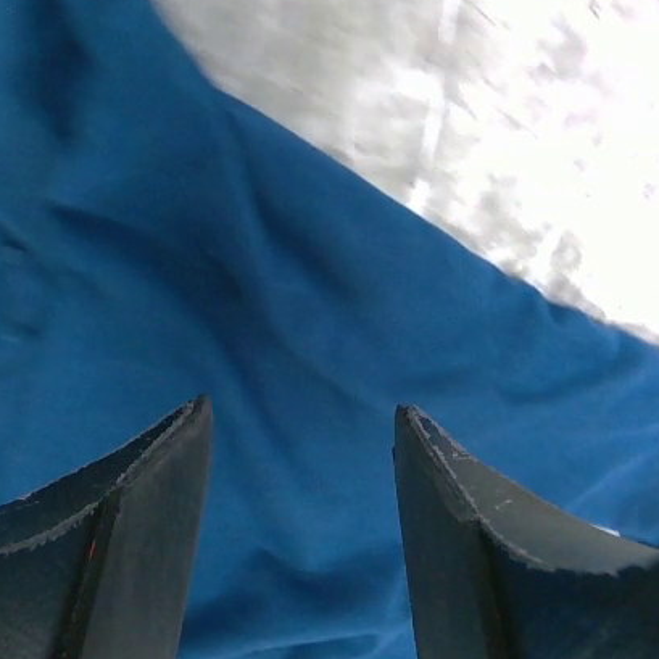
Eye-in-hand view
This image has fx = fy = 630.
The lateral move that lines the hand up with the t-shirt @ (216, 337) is 2.8 centimetres to the left.
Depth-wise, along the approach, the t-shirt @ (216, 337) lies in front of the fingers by 4.3 centimetres.
